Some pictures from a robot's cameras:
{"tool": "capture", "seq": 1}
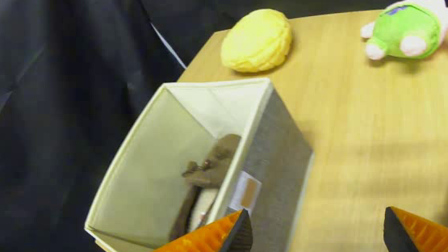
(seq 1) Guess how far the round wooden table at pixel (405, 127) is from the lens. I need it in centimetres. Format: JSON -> {"answer_cm": 32.6}
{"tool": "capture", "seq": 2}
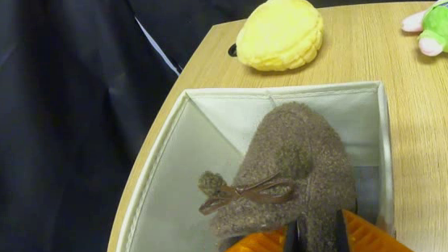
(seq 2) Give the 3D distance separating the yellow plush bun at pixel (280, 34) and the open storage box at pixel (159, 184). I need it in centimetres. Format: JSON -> {"answer_cm": 31.5}
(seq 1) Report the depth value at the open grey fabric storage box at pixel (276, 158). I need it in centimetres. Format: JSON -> {"answer_cm": 28.1}
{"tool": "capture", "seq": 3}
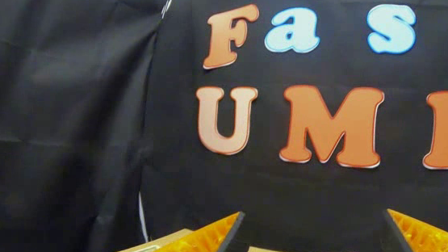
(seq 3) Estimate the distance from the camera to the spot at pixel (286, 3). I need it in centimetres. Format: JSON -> {"answer_cm": 109.8}
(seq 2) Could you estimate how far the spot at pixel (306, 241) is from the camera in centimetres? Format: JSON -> {"answer_cm": 11.9}
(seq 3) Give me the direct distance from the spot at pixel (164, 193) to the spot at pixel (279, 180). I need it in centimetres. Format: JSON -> {"answer_cm": 57.7}
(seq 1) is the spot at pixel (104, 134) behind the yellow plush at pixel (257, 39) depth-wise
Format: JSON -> {"answer": true}
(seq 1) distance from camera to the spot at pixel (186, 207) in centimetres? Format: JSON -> {"answer_cm": 42.3}
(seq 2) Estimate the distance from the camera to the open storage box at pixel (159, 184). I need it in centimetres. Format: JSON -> {"answer_cm": 22.7}
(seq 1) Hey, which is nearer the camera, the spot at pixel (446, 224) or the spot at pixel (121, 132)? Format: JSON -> {"answer": "spot at pixel (446, 224)"}
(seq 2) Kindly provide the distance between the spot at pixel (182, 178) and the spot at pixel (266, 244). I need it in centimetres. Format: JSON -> {"answer_cm": 15.0}
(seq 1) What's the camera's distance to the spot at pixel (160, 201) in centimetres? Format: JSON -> {"answer_cm": 38.8}
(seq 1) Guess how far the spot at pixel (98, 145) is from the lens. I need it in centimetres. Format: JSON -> {"answer_cm": 95.7}
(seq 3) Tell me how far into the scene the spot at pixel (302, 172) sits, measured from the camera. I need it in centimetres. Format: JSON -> {"answer_cm": 91.9}
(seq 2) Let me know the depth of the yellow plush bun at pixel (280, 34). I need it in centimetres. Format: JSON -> {"answer_cm": 39.4}
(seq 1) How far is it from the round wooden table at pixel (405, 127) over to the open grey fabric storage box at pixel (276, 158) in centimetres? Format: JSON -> {"answer_cm": 21.7}
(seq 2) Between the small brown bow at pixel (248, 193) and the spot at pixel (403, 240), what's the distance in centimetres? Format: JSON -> {"answer_cm": 21.9}
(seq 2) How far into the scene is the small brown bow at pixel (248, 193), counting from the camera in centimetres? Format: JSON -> {"answer_cm": 15.0}
